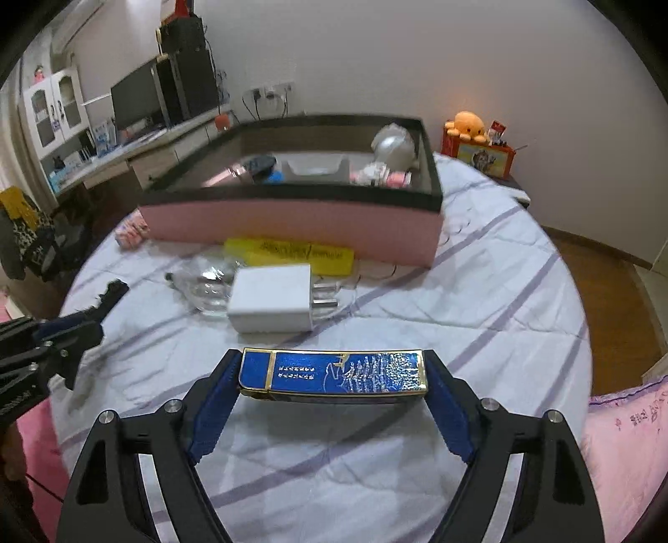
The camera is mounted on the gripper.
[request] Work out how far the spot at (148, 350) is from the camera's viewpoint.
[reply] 5.5 in
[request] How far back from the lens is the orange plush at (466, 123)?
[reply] 31.4 in
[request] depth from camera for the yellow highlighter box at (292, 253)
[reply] 7.0 in
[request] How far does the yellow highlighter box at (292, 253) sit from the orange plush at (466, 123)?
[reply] 42.2 in
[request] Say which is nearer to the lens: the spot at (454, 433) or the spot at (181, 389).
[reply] The spot at (454, 433)
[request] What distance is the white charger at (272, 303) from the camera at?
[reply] 5.4 in
